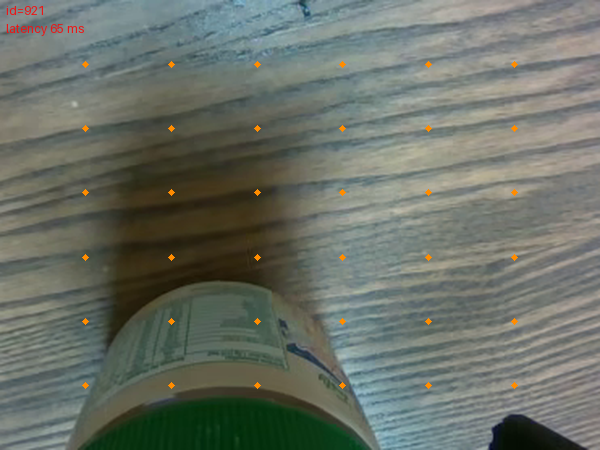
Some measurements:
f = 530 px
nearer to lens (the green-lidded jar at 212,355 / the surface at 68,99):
the green-lidded jar at 212,355
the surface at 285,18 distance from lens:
5.2 inches
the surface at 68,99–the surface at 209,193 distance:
1.7 inches
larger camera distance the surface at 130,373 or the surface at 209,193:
the surface at 209,193
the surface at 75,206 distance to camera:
5.2 inches
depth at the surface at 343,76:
5.4 inches
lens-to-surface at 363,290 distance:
6.0 inches
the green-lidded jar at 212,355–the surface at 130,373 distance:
0.7 inches
